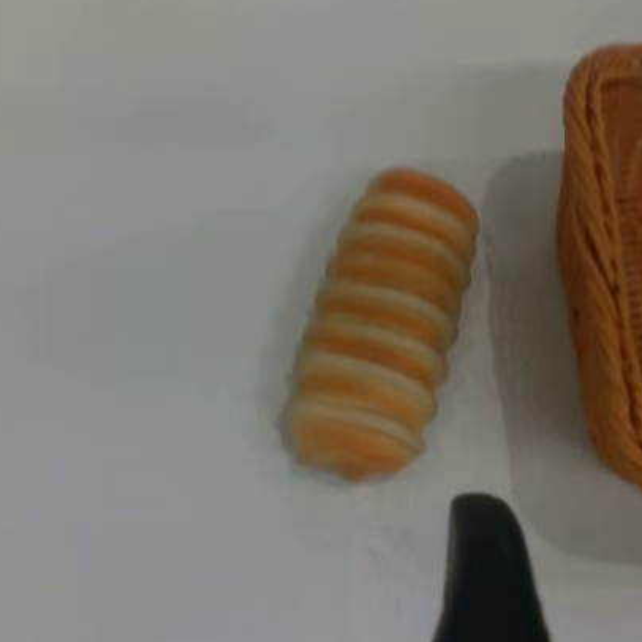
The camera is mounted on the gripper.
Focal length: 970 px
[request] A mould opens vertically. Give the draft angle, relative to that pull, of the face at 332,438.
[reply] Roughly 59 deg.
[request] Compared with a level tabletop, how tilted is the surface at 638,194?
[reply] Roughly 51 deg.
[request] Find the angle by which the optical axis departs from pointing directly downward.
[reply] Roughly 24 deg.
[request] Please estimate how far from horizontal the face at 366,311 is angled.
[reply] Roughly 17 deg.
